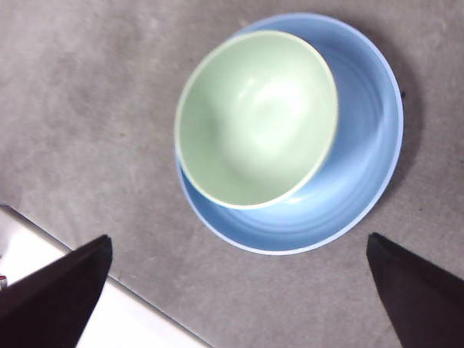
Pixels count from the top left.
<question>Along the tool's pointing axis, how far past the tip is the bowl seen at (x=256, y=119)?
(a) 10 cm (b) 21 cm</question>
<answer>(b)</answer>
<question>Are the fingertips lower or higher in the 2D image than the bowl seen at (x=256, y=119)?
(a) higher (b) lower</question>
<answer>(b)</answer>
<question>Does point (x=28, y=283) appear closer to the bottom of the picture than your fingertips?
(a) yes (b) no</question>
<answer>(a)</answer>
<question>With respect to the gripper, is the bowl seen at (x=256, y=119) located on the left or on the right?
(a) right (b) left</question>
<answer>(a)</answer>
